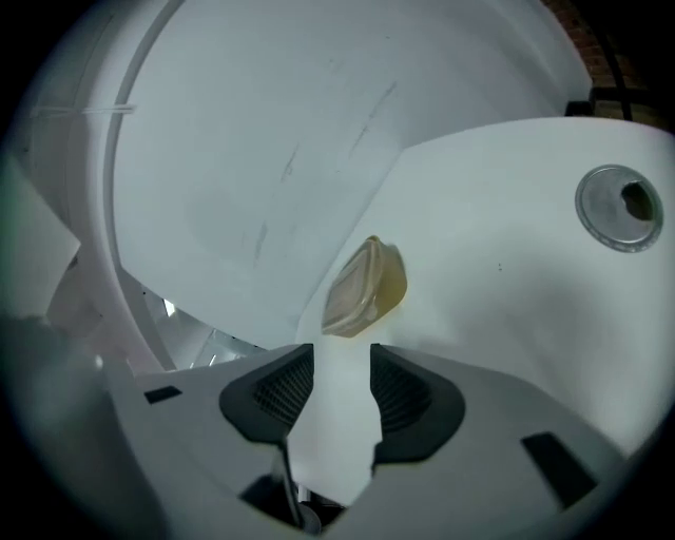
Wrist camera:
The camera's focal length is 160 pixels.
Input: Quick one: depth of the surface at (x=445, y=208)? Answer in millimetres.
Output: 185 mm
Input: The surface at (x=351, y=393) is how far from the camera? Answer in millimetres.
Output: 196 mm
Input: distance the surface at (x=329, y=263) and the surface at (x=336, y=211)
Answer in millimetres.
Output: 204 mm
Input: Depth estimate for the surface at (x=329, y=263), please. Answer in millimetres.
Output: 630 mm
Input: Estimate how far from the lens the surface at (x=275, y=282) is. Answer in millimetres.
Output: 671 mm
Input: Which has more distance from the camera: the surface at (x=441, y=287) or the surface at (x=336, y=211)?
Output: The surface at (x=336, y=211)
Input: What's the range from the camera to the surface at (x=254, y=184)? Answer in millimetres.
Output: 466 mm
